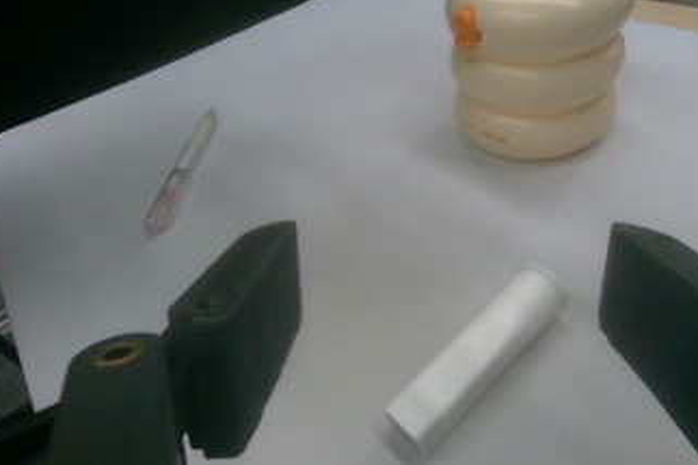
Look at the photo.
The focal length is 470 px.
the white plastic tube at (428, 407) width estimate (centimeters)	2.1
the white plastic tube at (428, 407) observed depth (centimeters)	17.3
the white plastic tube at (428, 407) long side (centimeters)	8.7
